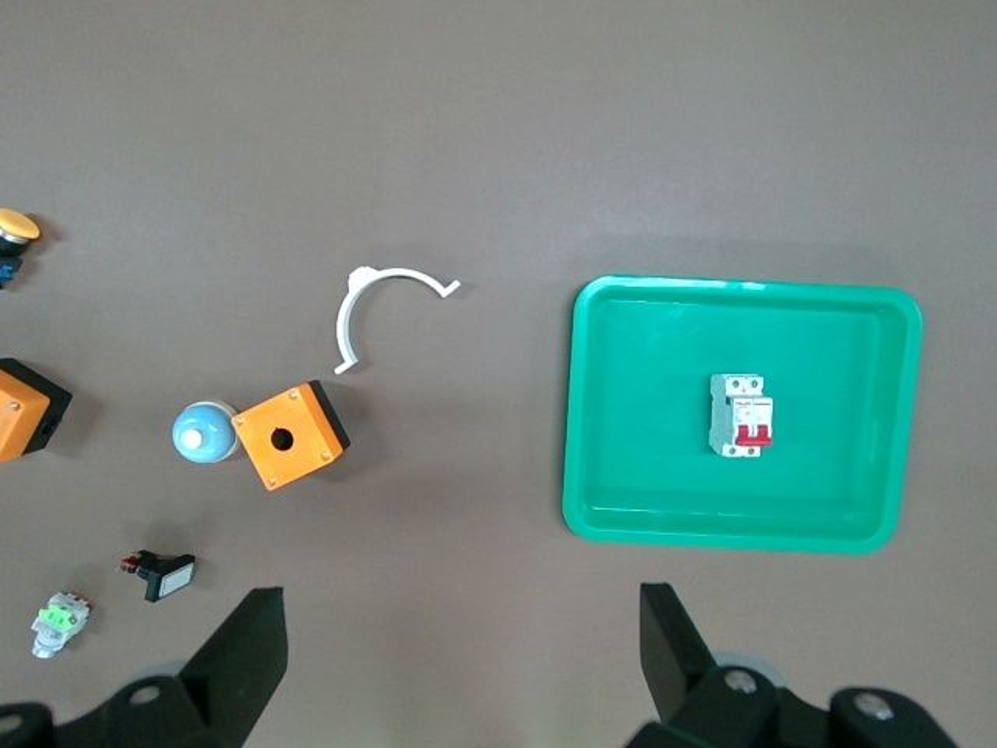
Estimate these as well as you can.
Between the circuit breaker seen at <740, 415> and the green tray seen at <623, 499>, how far is it (mm)? Digits only.
151
Find the depth of the circuit breaker seen at <740, 415>. Give it in mm. Digits only.
541
What does the green tray seen at <623, 499> measure across (mm)? Digits only.
328
Guess how far the green tray seen at <623, 499> is from the lens. Give it in mm. Digits only.
621
